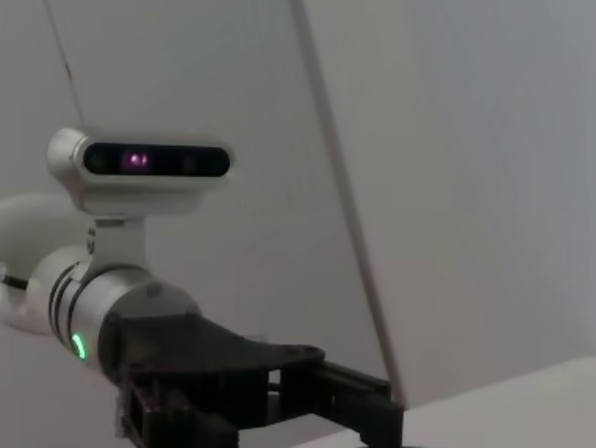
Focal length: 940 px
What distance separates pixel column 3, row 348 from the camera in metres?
1.39 m
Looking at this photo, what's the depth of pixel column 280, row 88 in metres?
1.40 m
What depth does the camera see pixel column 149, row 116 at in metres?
1.37 m
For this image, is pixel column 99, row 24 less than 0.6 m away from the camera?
nope
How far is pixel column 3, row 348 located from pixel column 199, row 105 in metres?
0.46 m
